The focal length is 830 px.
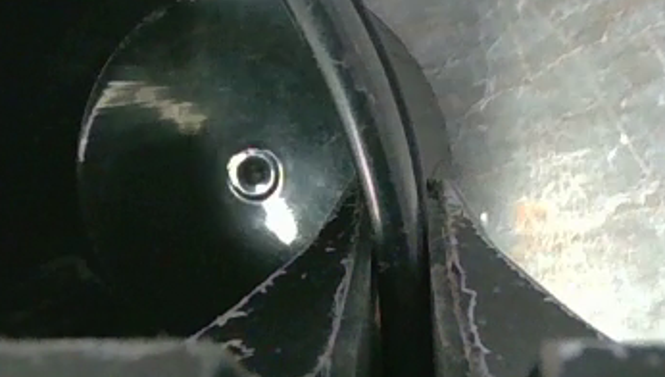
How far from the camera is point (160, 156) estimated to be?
26.6 centimetres

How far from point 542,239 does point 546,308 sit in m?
0.302

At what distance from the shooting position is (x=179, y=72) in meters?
0.260

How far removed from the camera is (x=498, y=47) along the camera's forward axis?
37.0 centimetres

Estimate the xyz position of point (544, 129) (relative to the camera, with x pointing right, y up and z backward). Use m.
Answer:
(0.097, 0.027, -0.371)

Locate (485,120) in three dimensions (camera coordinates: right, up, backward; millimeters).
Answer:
(70, 31, -376)

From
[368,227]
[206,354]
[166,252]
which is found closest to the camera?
[206,354]

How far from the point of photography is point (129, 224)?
0.267 meters

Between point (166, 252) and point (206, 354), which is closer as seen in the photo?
point (206, 354)

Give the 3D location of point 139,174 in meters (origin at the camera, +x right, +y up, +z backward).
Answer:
(-0.059, 0.005, -0.266)

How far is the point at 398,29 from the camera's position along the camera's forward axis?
0.378m

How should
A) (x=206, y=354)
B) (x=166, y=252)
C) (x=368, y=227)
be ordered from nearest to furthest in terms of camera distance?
(x=206, y=354) < (x=368, y=227) < (x=166, y=252)

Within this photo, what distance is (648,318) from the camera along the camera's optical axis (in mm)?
375

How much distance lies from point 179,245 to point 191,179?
0.81 inches

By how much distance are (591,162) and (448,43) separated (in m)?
0.085

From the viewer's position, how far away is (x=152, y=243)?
0.268 m

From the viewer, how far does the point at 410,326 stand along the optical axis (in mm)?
105

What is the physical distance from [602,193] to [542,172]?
2.9cm

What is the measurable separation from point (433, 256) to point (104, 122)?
0.183m

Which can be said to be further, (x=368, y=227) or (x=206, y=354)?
(x=368, y=227)

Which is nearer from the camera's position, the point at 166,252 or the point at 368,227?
the point at 368,227

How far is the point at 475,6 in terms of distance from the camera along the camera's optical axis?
369mm

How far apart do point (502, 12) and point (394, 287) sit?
28.7cm
